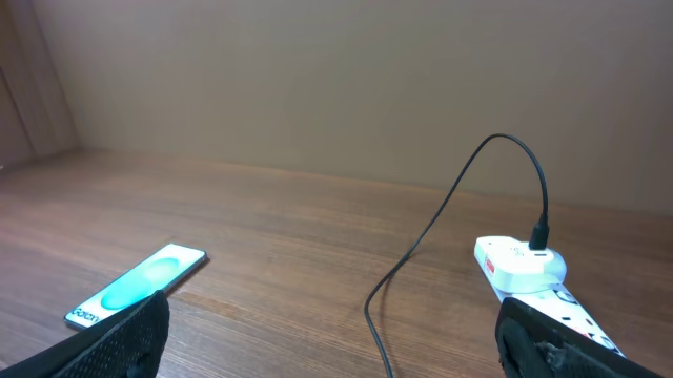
**Camera distance of the phone near x=138, y=284?**
about 38.6 centimetres

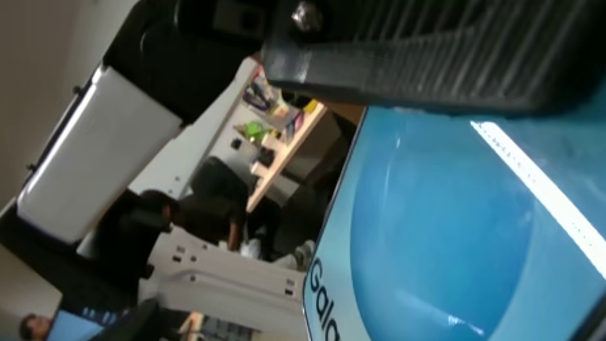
**Camera distance of pixel x=179, y=294?**
about 36.7 centimetres

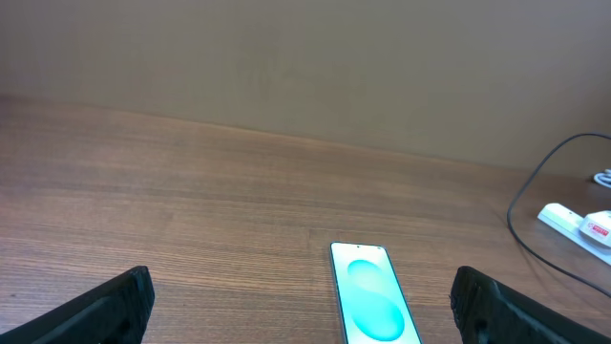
**Camera distance of the phone near x=374, y=306?**
about 29.4 centimetres

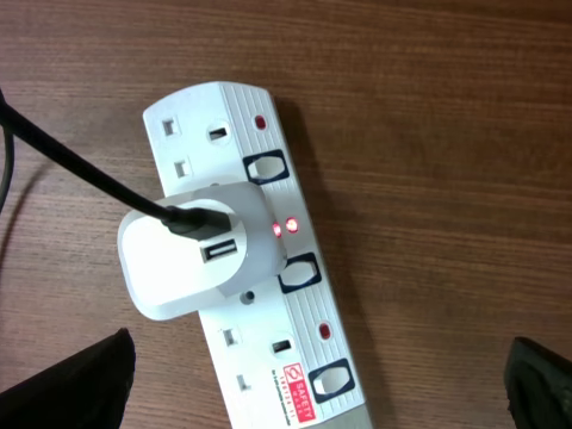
**Camera distance of the adapter near x=175, y=280?**
about 16.2 centimetres

